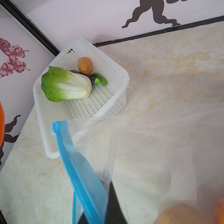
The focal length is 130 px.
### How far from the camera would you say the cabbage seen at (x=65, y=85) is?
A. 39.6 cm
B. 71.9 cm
A. 39.6 cm

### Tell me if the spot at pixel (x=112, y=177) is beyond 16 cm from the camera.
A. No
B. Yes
B. Yes

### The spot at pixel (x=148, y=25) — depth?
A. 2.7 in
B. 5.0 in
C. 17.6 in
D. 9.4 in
C. 17.6 in

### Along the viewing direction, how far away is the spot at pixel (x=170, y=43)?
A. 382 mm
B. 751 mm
A. 382 mm

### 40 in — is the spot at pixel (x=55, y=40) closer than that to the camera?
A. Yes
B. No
A. Yes

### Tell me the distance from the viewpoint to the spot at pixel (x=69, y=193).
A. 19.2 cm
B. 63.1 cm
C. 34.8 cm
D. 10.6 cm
C. 34.8 cm

